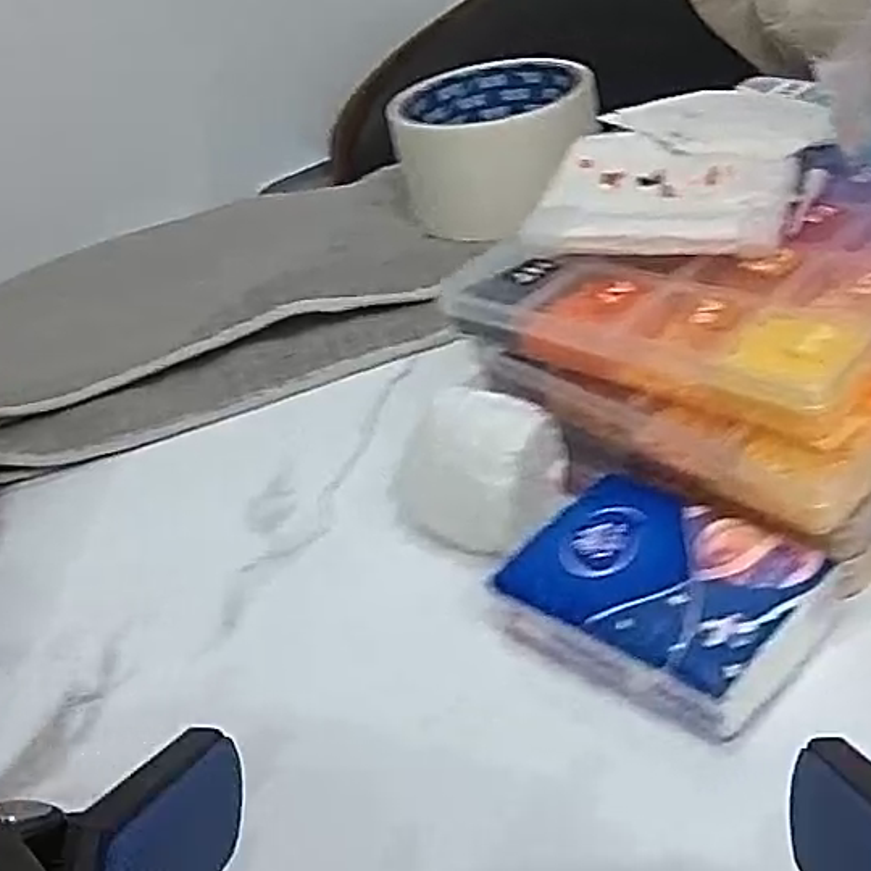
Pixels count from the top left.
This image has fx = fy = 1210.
- Suppose a sheet of paper hides the photo's left half. Would most of the pack at pixel column 666, row 595 be hidden?
- no
- Should the camera pan left to bring the pack at pixel column 666, row 595 to the centre of the shot?
- no
